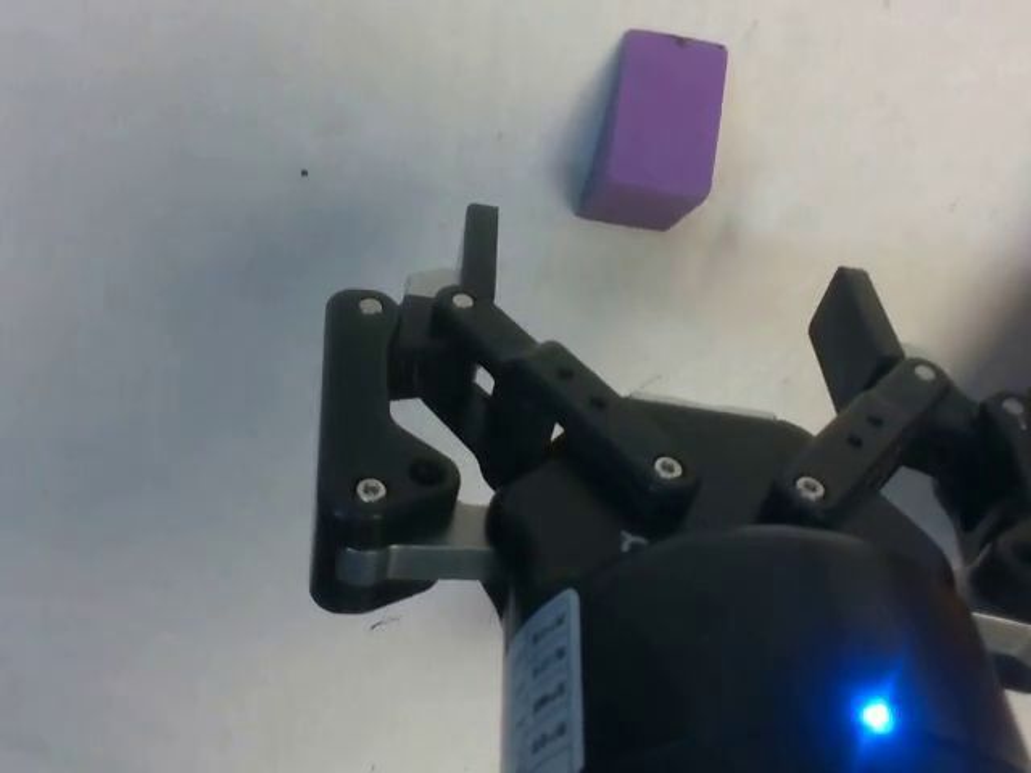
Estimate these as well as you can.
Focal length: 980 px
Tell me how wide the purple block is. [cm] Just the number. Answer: 3.0
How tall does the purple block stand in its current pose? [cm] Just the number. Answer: 3.0
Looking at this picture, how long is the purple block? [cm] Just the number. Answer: 5.5
